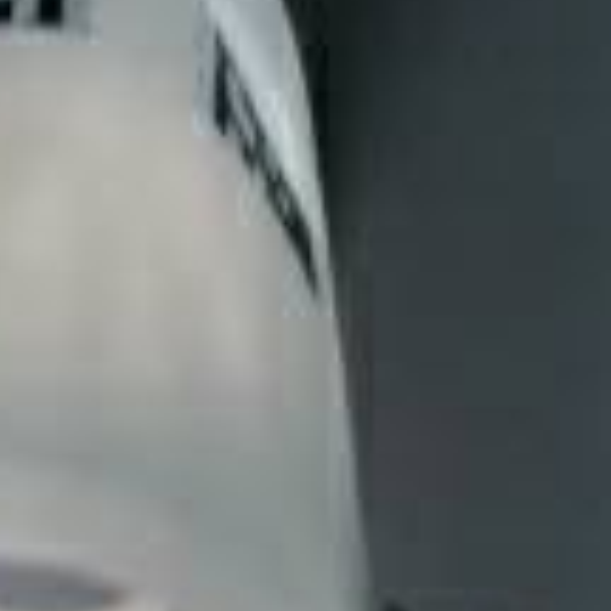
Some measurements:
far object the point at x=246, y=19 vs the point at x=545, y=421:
the point at x=545, y=421
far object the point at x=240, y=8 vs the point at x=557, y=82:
the point at x=557, y=82
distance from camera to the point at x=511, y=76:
15.5cm
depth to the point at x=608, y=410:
17.0cm
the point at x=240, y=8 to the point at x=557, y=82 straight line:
8.1cm
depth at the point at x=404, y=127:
15.7cm
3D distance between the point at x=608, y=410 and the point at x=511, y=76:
4.2cm
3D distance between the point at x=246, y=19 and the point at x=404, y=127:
6.9cm
